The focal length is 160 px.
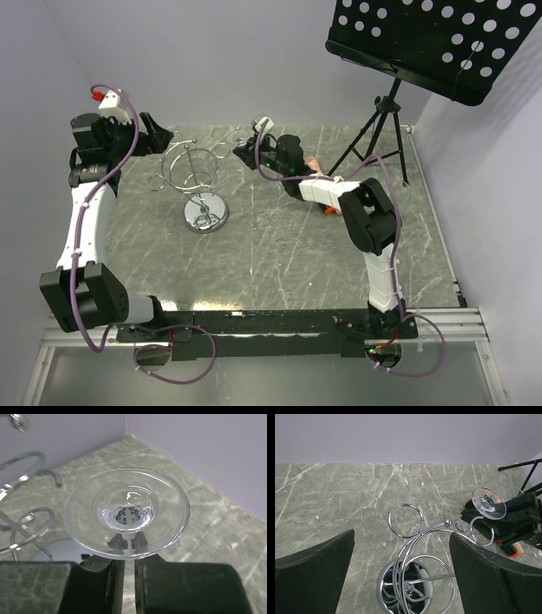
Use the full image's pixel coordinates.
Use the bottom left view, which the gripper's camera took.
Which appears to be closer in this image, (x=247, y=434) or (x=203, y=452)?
(x=247, y=434)

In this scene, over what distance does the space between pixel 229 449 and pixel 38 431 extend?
51.1 cm

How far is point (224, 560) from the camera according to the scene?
0.981 feet

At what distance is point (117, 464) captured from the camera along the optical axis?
1.679ft

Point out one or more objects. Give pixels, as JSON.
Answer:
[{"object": "glass", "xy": [125, 512]}]

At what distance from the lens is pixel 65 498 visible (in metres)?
0.440

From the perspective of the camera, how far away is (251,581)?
0.897 feet

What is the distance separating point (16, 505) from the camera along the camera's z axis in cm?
44.3

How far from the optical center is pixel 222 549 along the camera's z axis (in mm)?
312

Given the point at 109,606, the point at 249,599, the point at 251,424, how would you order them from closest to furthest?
the point at 109,606
the point at 249,599
the point at 251,424

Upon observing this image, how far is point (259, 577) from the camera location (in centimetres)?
27.5

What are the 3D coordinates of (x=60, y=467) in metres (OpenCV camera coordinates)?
(-0.250, -0.151, 0.534)

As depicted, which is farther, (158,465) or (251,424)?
(158,465)

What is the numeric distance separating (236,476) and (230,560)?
0.180 m

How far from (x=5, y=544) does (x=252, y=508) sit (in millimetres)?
553

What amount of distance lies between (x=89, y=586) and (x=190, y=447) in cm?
44.6

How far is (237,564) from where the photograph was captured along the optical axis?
292 millimetres

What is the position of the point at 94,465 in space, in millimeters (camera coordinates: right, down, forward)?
(-134, -149, 518)
